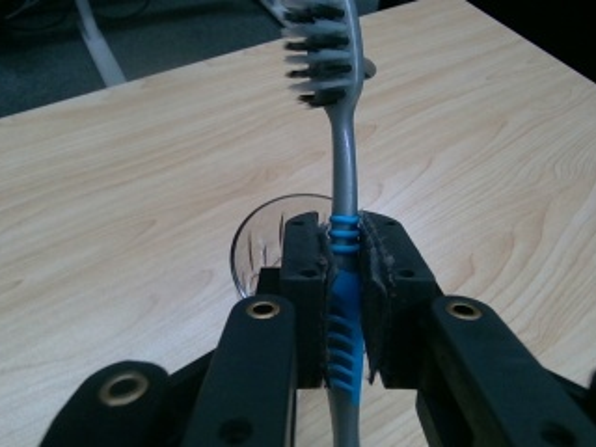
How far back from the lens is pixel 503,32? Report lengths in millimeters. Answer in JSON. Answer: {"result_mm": 545}
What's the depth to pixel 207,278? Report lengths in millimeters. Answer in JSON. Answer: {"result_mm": 295}
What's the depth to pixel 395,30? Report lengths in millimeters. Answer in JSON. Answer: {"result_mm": 518}
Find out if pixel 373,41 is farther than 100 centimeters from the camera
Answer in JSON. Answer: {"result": false}
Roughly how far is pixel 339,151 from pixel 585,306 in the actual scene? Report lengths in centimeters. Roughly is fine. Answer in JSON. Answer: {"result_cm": 31}
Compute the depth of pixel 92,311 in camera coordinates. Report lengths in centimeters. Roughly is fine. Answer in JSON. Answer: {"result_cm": 27}
